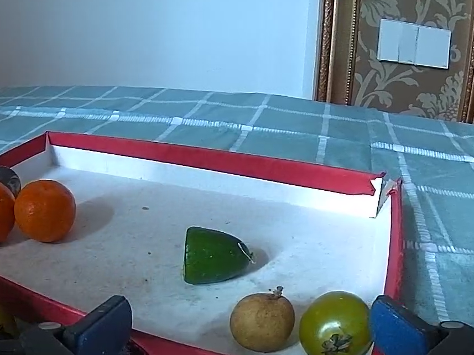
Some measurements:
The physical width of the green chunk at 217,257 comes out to 4.0 centimeters.
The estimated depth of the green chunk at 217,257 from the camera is 22.3 centimeters.
